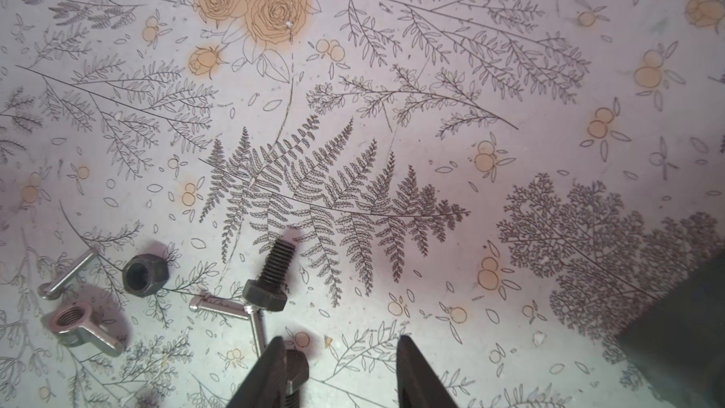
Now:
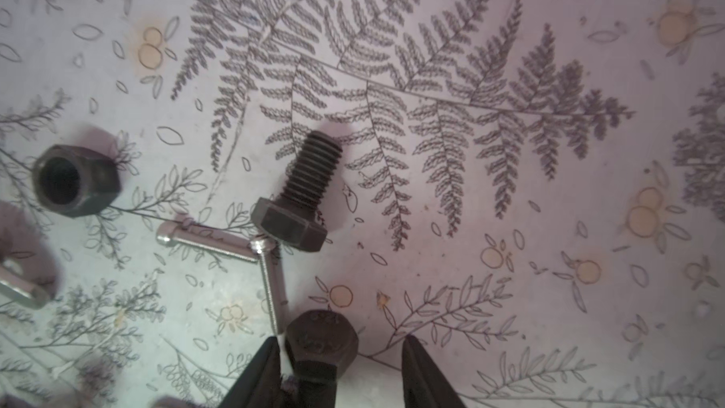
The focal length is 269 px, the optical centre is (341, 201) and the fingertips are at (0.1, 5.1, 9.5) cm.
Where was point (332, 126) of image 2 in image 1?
[291, 231]
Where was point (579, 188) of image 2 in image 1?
[443, 260]
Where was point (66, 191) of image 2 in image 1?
[141, 282]
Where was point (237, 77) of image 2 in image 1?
[236, 207]
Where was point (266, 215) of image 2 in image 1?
[248, 292]
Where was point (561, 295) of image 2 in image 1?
[443, 332]
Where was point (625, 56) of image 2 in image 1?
[458, 179]
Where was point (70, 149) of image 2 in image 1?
[144, 258]
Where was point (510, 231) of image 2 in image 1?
[404, 290]
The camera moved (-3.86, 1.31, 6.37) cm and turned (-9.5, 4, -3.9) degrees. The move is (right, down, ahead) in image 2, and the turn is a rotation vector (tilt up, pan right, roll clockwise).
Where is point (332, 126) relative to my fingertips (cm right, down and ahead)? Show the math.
Same point in image 1: (291, 231)
Lens distortion: small
With the camera's turn undone = (291, 231) rotated by (9.5, -4, 3.9) degrees = (271, 182)
Disparity in x = 271 - 332 = -61 px
Pixels from centre = 271 - 341 = -70 px
Depth = (focal length * move right - pixels from centre * move ahead) / disparity = (269 * (-3.86) - (-70) * 6.37) / (-61) = (-1038.34 - (-445.9)) / (-61) = -592.44 / (-61) = 9.7 cm
Right of the camera ~ -0.3 cm
Down from the camera ~ -2.5 cm
From the fingertips = (right, down, depth) - fingertips = (-0.3, -2.5, 9.7) - (0.1, 5.1, 9.5) = (-0.4, -7.6, 0.2) cm
Would closing now pinch that exact spot? no
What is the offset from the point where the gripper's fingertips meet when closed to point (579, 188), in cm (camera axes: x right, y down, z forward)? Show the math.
Same point in image 1: (443, 260)
Lens distortion: small
With the camera's turn undone = (443, 260) rotated by (9.5, -4, 3.9) degrees = (417, 220)
Disparity in x = 417 - 579 = -162 px
Pixels from centre = 417 - 341 = 76 px
Depth = (focal length * move right - pixels from centre * move ahead) / disparity = (269 * (-3.86) - 76 * 6.37) / (-162) = (-1038.34 - 484.12) / (-162) = -1522.46 / (-162) = 9.4 cm
Right of the camera = (x - centre x) * depth / focal length = (579 - 341) * 9.4 / 269 = 8.3 cm
Down from the camera = (y - centre y) * depth / focal length = (188 - 201) * 9.4 / 269 = -0.5 cm
From the fingertips = (right, down, depth) - fingertips = (8.3, -0.5, 9.4) - (0.1, 5.1, 9.5) = (8.2, -5.6, -0.1) cm
Would closing now pinch that exact spot? no
